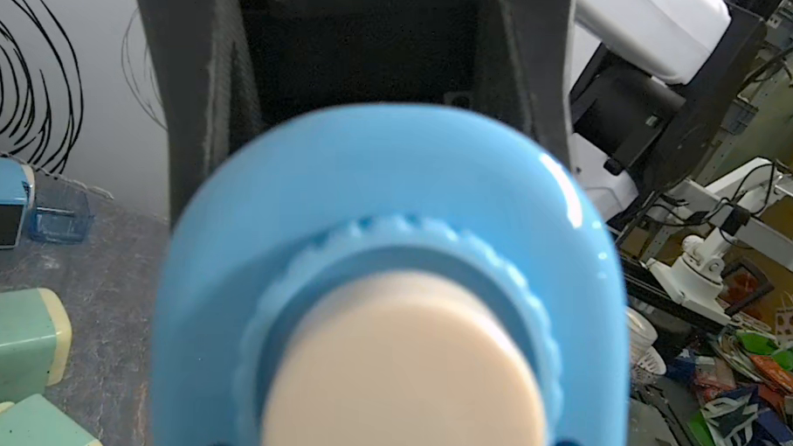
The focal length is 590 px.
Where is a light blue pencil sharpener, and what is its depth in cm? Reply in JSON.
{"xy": [394, 339], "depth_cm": 5.5}
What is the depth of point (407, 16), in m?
0.15
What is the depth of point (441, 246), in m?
0.06
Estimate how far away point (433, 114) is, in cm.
6.9
